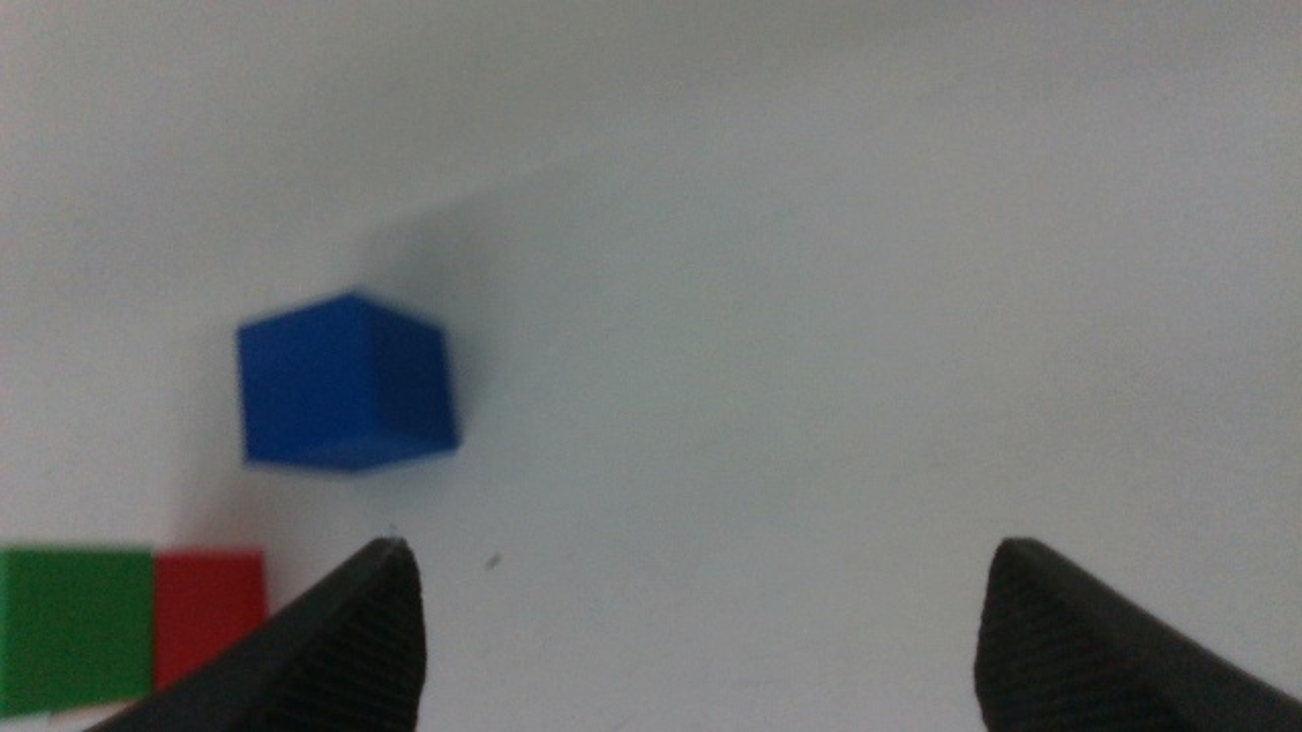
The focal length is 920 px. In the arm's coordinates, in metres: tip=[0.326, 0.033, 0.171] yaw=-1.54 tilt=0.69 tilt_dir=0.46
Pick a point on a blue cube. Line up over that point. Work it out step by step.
Blue cube: pixel (342, 381)
Where the gripper would land: (860, 620)
Offset right in the picture ≈ -0.153 m
Offset up in the picture ≈ 0.075 m
Picture right, in the arm's axes = (cos(yaw), sin(yaw)) = (cos(-1.54), sin(-1.54)) = (0.031, -1.000)
Picture up, in the arm's axes = (-sin(yaw), cos(yaw)) = (1.000, 0.031)
Move = offset right × picture right + offset up × picture up = -0.153 × (0.031, -1.000) + 0.075 × (1.000, 0.031) = (0.070, 0.155) m
Goal = tip + move = (0.326, 0.033) + (0.070, 0.155) = (0.396, 0.188) m
Distance to move = √(0.070² + 0.155²) = 0.170 m
Lined up before the move (within 0.02 m)? 0.170 ≥ 0.02, so no
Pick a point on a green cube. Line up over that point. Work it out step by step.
Green cube: pixel (72, 623)
Where the gripper would land: (860, 620)
Offset right in the picture ≈ -0.208 m
Offset up in the picture ≈ -0.001 m
Picture right, in the arm's axes = (cos(yaw), sin(yaw)) = (cos(-1.54), sin(-1.54)) = (0.031, -1.000)
Picture up, in the arm's axes = (-sin(yaw), cos(yaw)) = (1.000, 0.031)
Move = offset right × picture right + offset up × picture up = -0.208 × (0.031, -1.000) + (-0.001) × (1.000, 0.031) = (-0.007, 0.208) m
Goal = tip + move = (0.326, 0.033) + (-0.007, 0.208) = (0.319, 0.241) m
Distance to move = √((-0.007)² + 0.208²) = 0.208 m
Lined up before the move (within 0.02 m)? 0.208 ≥ 0.02, so no
